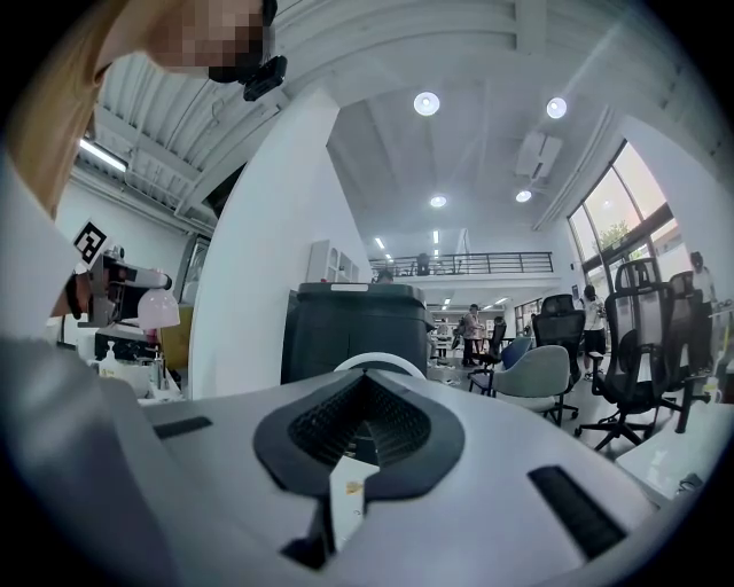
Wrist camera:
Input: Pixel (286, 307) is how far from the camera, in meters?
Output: Pixel (286, 307) sits about 0.600 meters away.
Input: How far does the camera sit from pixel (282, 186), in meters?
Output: Looks like 0.574 meters.
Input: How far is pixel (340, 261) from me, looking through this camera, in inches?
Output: About 93.3 inches from the camera.
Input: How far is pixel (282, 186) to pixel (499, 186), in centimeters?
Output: About 556.6 centimeters apart.
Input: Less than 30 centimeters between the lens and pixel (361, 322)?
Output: no
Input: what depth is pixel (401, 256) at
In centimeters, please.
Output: The camera is 622.6 centimeters from pixel (401, 256).
